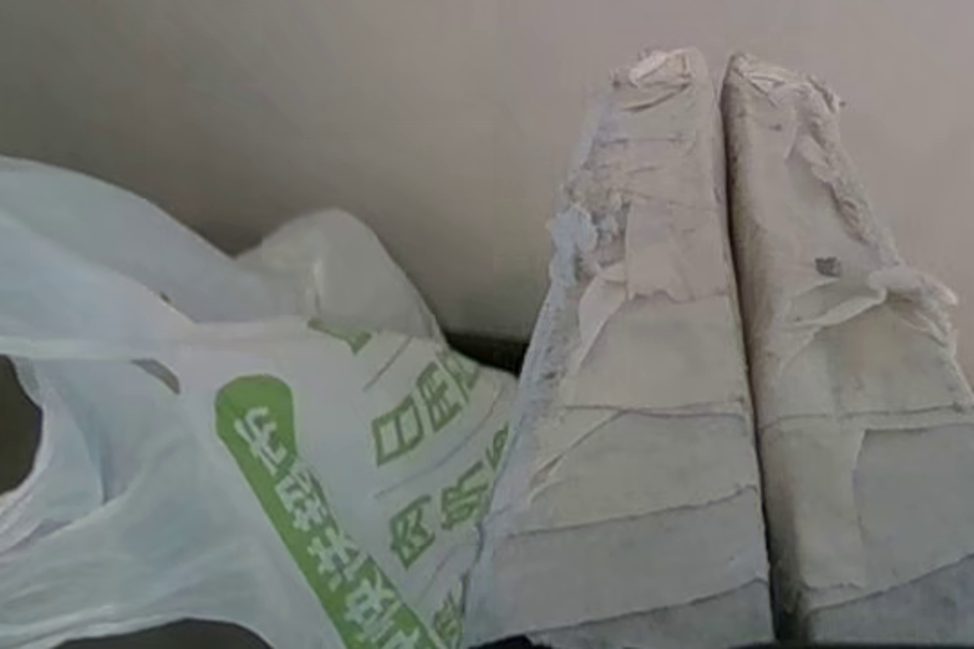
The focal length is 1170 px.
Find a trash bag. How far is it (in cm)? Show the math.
Position in the image: (252, 492)
Edges: (67, 639), (125, 193)
Size in the image = √((125 - 67)² + (639 - 193)²) = 450 px
Physical size ≈ 16.3 cm
Depth = focal length · physical size / size in the image = 1170 · 16.3 / 450 = 42.4 cm
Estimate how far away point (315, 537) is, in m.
0.43
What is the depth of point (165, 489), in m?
0.41
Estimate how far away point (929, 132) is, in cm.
53.6
